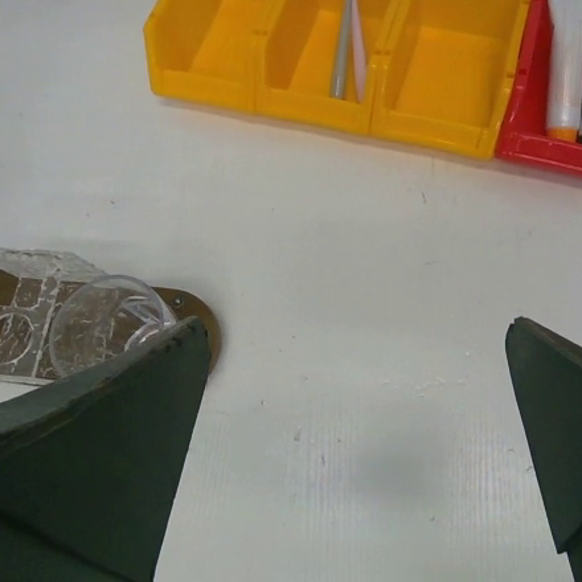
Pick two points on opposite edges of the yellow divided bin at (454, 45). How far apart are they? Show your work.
Real size ≈ 11.8 cm
Edges: (388, 42), (515, 69)
Size in pixels = √((515 - 388)² + (69 - 42)²) = 130 px
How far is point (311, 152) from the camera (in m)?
0.533
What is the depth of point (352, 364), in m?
0.454
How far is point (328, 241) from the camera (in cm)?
49.7
